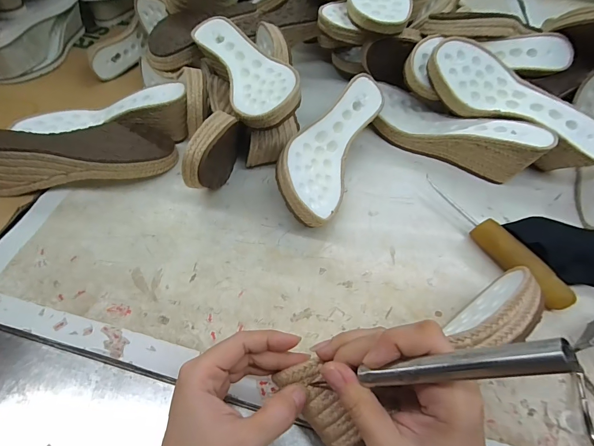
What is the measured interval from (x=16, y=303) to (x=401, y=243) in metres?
0.392

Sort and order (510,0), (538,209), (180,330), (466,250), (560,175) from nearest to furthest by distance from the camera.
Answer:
(180,330), (466,250), (538,209), (560,175), (510,0)

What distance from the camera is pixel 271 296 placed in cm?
32.6

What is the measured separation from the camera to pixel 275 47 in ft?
1.514

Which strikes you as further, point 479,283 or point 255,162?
point 255,162

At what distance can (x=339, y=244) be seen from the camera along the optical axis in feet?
1.221

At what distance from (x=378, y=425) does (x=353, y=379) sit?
26 millimetres

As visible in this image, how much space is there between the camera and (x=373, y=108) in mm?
446

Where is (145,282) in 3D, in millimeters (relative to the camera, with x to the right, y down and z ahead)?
(-151, 60, 319)

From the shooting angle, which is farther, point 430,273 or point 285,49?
point 285,49

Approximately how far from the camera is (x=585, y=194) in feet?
1.474

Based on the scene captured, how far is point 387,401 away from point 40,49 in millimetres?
779

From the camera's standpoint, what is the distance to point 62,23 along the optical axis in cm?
62.3

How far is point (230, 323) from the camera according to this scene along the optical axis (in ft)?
0.993

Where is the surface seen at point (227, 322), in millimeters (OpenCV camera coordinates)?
(-65, 92, 303)

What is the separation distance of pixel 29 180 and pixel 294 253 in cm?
32.4

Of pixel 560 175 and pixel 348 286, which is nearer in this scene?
pixel 348 286

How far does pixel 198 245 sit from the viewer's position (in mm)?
353

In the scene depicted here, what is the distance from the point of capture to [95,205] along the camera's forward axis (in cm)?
37.6

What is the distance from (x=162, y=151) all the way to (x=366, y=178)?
0.258 meters

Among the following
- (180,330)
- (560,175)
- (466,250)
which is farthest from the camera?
(560,175)

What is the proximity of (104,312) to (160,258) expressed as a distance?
7.4 centimetres

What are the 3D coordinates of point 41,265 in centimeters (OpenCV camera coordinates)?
(-26.5, 4.4, 32.3)
